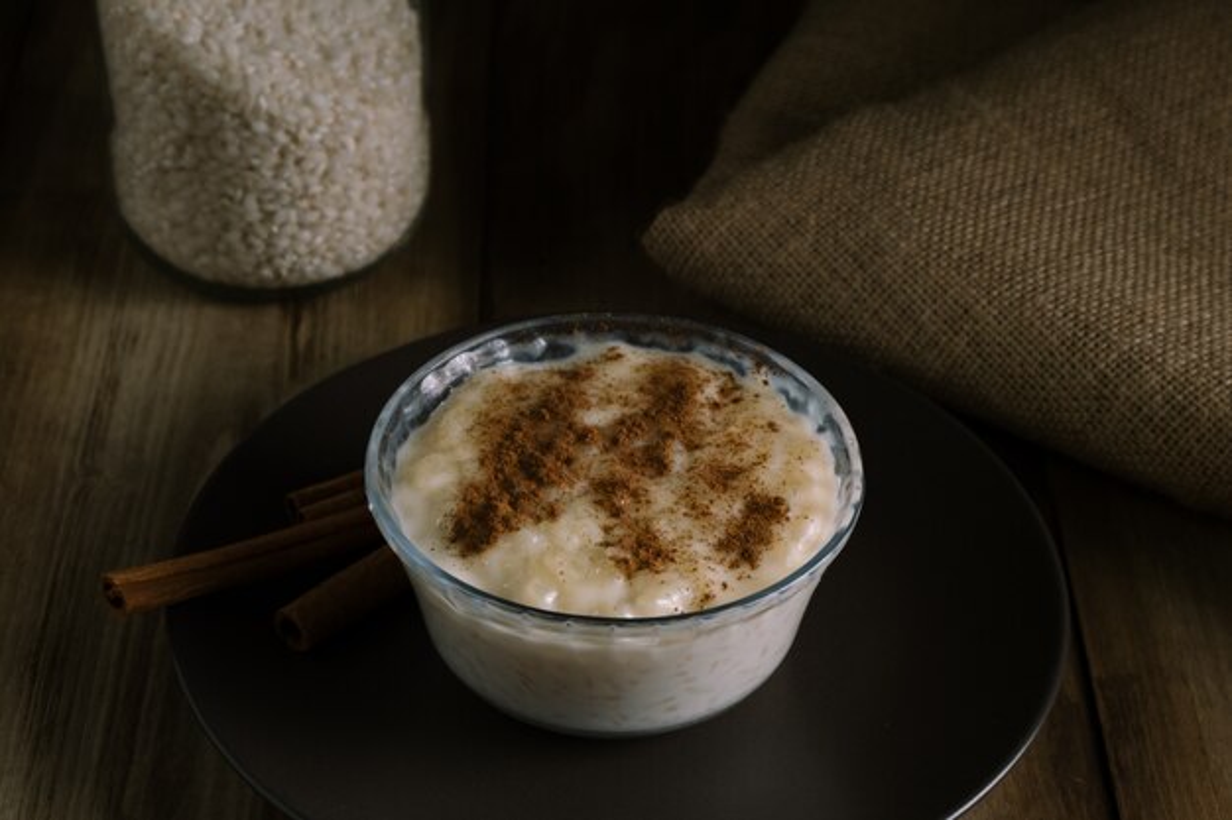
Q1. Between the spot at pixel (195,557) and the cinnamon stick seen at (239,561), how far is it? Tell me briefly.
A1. ~1 cm

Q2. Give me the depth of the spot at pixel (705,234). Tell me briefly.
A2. 70 cm, roughly.

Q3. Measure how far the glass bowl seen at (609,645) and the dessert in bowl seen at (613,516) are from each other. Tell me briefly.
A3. Best guess: 3 cm.

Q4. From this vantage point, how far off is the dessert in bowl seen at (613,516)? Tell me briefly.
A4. Approximately 57 cm.

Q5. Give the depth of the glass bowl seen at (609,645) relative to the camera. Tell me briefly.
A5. 55 cm, roughly.

